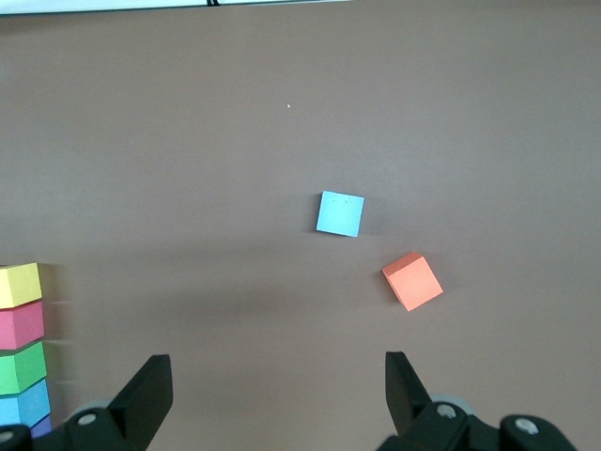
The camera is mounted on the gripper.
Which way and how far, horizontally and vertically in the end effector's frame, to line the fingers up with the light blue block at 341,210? Right 0.071 metres, then up 0.040 metres.
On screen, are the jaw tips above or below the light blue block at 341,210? Below.
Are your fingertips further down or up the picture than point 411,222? Down.
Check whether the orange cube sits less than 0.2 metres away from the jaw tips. No.
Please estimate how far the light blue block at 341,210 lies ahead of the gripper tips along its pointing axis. 0.379 metres.
